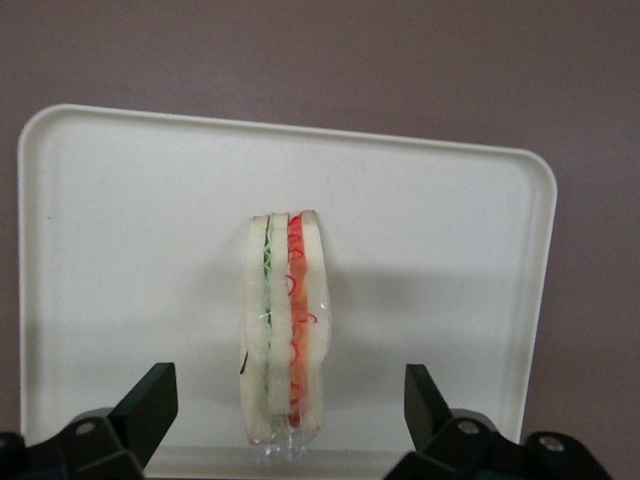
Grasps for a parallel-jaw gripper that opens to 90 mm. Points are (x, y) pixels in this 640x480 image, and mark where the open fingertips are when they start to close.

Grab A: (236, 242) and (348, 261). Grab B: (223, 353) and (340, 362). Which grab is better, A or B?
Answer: B

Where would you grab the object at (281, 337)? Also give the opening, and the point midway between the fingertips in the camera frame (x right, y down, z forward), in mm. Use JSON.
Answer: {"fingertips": [[228, 323], [345, 322]], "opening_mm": 76, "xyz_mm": [-23, 50, 253]}

